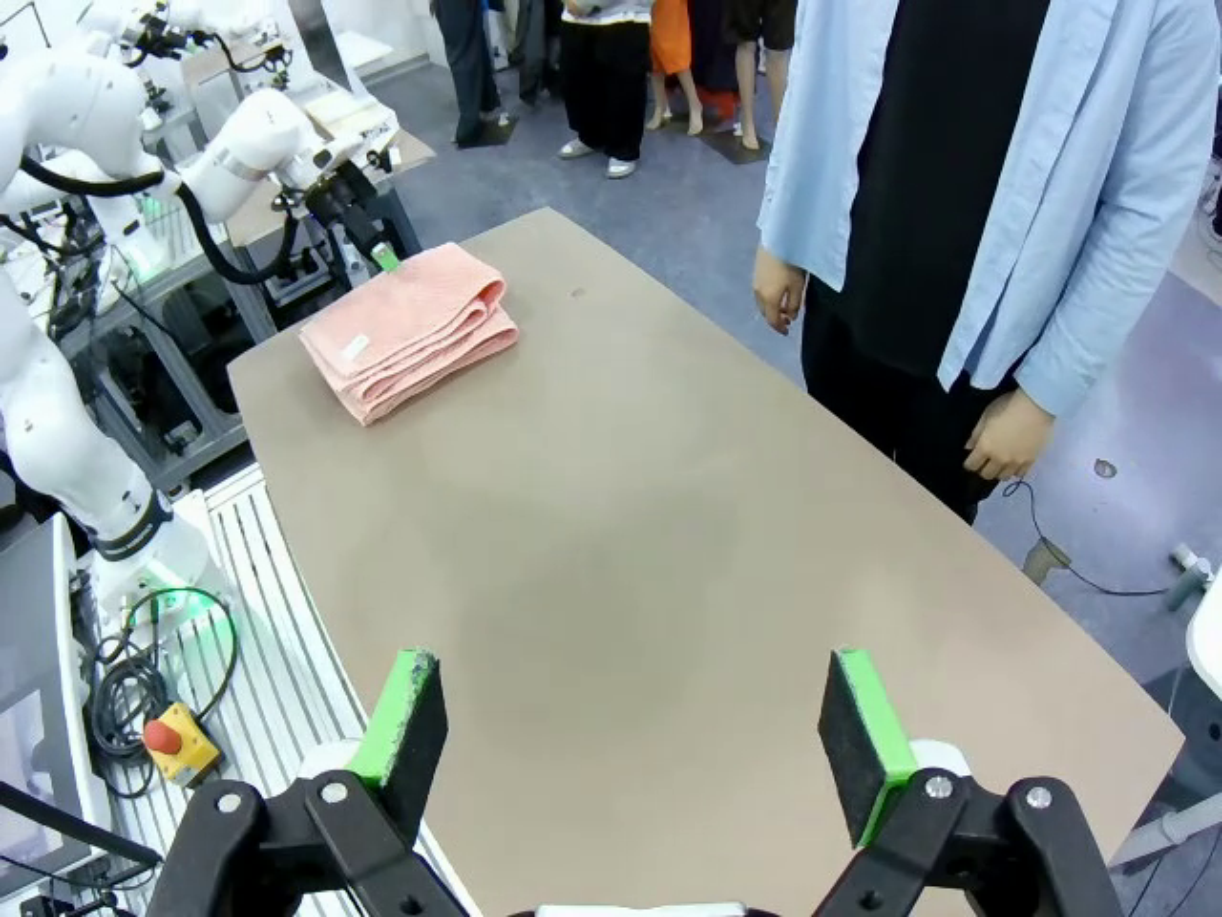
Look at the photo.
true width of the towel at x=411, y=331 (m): 0.27
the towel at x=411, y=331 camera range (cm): 84
